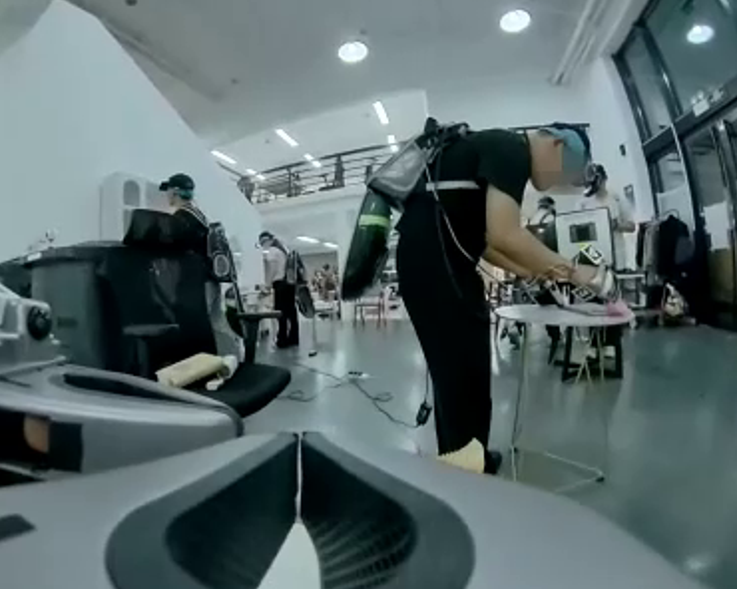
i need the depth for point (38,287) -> Roughly 90.5 cm from the viewpoint.
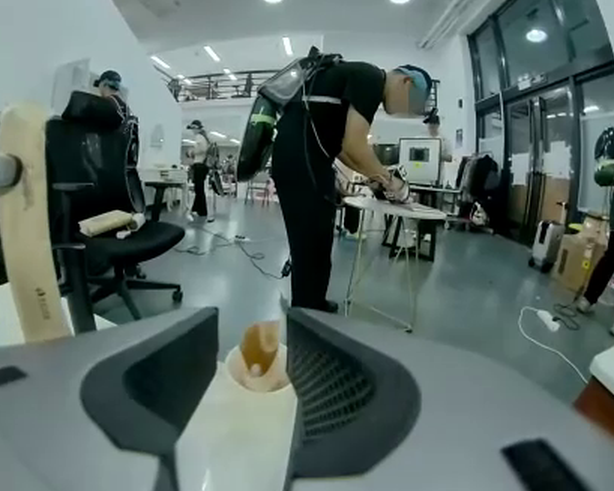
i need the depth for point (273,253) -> Roughly 225.7 cm from the viewpoint.
